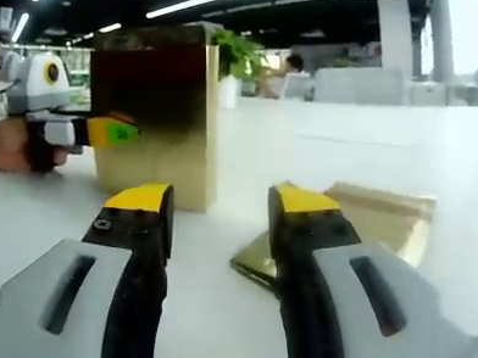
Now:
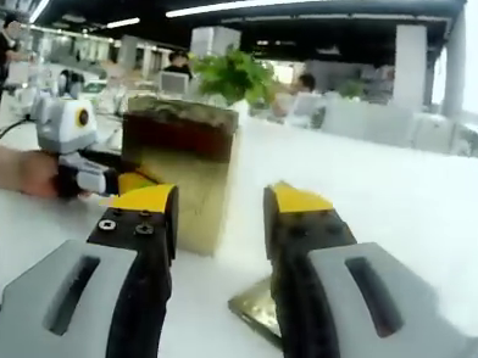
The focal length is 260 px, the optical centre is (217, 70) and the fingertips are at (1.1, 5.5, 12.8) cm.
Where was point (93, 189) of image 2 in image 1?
[62, 143]
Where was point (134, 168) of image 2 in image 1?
[106, 113]
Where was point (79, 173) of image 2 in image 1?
[46, 124]
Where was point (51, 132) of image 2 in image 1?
[19, 89]
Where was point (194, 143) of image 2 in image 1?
[173, 81]
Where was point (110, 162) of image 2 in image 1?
[80, 115]
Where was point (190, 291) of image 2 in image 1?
[184, 254]
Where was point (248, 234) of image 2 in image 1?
[243, 186]
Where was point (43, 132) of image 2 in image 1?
[11, 92]
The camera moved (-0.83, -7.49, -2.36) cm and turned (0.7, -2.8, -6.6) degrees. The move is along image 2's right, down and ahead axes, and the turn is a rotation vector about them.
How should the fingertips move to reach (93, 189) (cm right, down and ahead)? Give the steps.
In image 1: (62, 143)
Lens distortion: too large to triangulate
Depth by eye ≈ 24.2 cm
Right of the camera ≈ -13.8 cm
Down from the camera ≈ 13.2 cm
From the fingertips = (right, down, depth) − fingertips = (-13.8, 13.2, 24.2) − (1.1, 5.5, 12.8) = (-14.9, 7.7, 11.4) cm
Between the fingers? no
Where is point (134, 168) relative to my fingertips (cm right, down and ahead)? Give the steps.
In image 1: (106, 113)
Lens distortion: too large to triangulate
Depth by eye ≈ 27.0 cm
Right of the camera ≈ -9.4 cm
Down from the camera ≈ 11.2 cm
From the fingertips = (right, down, depth) − fingertips = (-9.4, 11.2, 27.0) − (1.1, 5.5, 12.8) = (-10.5, 5.7, 14.2) cm
Between the fingers? no
